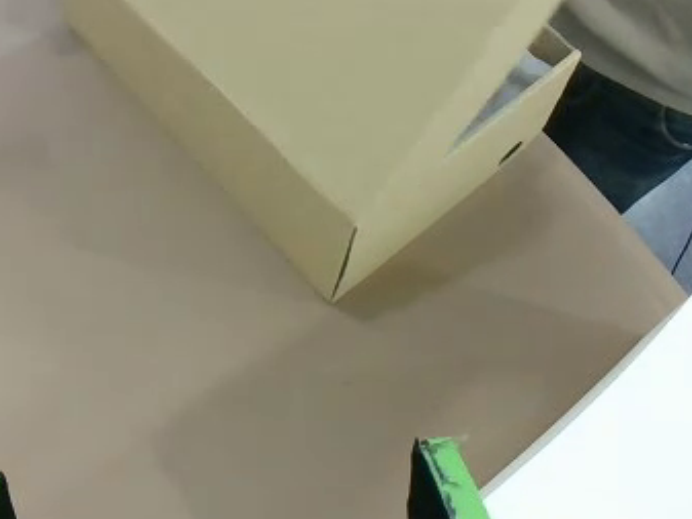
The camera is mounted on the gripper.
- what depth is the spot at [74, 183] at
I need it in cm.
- 55.0 cm, roughly.
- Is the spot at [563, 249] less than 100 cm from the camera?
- Yes.
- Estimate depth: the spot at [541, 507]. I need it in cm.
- 32.0 cm.
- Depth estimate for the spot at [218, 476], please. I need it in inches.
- Somewhere near 17.1 in.
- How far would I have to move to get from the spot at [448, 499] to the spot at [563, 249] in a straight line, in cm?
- Around 41.4 cm, point to point.
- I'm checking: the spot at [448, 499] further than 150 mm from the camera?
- No.
